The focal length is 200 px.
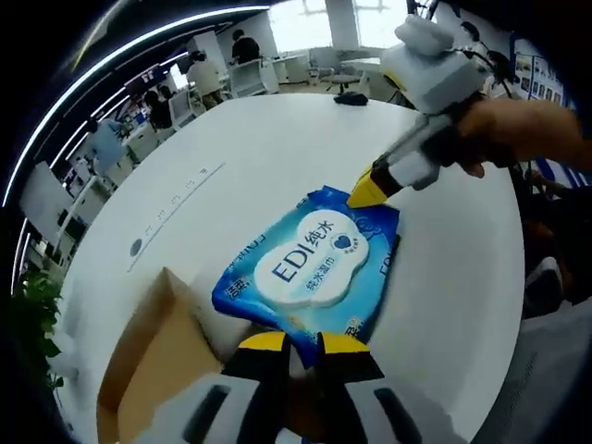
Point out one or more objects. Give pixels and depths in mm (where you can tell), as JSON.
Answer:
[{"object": "blue wet-wipe pack", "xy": [311, 268], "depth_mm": 155}, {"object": "brown cardboard shoe box", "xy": [148, 369]}, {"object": "white table", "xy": [277, 157], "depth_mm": 324}]

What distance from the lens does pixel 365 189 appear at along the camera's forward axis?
6.34 inches

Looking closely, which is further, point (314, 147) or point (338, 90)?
point (338, 90)

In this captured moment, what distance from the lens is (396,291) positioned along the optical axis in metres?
0.174

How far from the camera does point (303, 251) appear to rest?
165mm

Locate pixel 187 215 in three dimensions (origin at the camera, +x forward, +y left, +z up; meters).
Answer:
(0.286, 0.201, 0.044)

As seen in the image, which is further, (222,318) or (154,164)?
(154,164)

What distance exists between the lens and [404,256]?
191 millimetres

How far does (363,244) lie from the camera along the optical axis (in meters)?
0.162

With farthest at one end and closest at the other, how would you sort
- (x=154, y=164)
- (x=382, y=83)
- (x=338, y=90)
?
(x=338, y=90) → (x=382, y=83) → (x=154, y=164)

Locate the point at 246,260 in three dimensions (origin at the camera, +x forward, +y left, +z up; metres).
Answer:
(0.155, 0.049, -0.015)

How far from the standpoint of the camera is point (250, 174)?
1.018ft

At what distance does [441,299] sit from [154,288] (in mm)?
313

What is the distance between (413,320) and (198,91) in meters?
3.195

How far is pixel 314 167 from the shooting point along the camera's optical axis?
0.291 m

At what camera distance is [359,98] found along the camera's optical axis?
0.425 meters

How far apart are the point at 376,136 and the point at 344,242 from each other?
28.3 cm

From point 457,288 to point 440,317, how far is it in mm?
41
